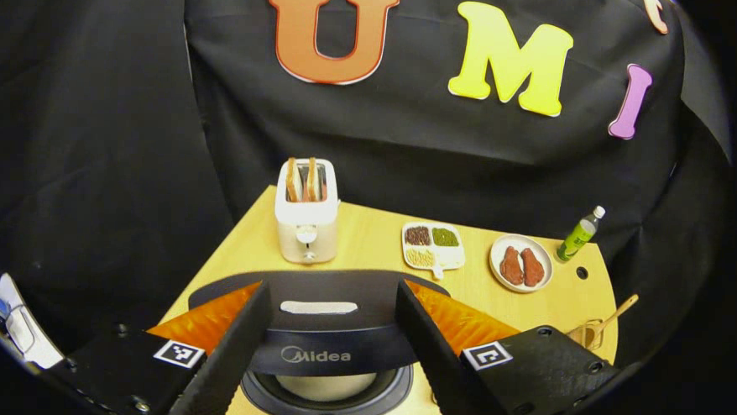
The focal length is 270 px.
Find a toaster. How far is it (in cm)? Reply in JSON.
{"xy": [308, 223], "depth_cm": 44.7}
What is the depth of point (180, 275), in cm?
78.9
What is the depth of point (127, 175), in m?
0.548
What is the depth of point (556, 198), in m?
0.658
